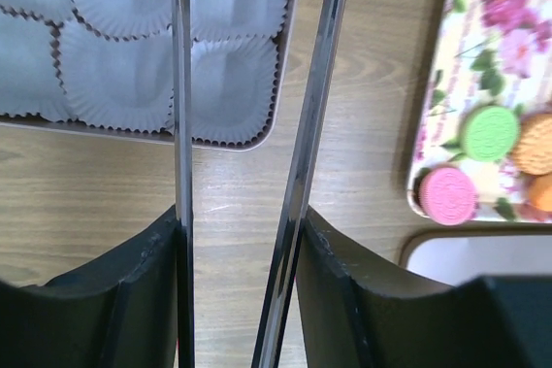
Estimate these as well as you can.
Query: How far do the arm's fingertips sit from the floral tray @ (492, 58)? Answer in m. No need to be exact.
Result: 0.25 metres
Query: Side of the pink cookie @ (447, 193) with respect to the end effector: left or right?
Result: right
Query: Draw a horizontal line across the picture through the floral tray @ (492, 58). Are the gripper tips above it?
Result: no
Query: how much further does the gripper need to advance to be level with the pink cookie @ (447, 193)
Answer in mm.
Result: 85 millimetres
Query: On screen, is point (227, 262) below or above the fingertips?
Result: below
